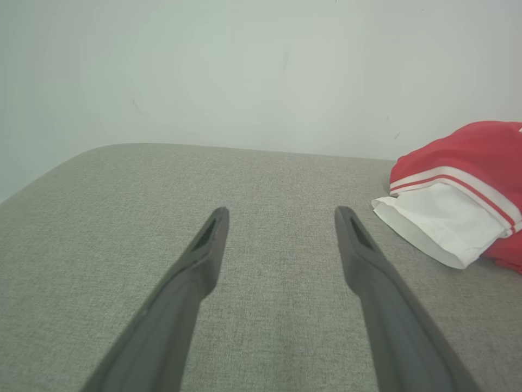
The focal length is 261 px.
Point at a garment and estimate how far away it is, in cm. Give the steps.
Pixel: (501, 202)
Endpoints: (486, 256), (506, 122)
Span in pixels = √((506 - 486)² + (256 - 122)²) = 135 px
Real span ≈ 12.1 cm
Distance = focal length · real span / span in pixels = 261 · 12.1 / 135 = 23.4 cm
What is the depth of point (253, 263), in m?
0.22
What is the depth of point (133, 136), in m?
0.60
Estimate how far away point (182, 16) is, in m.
0.49
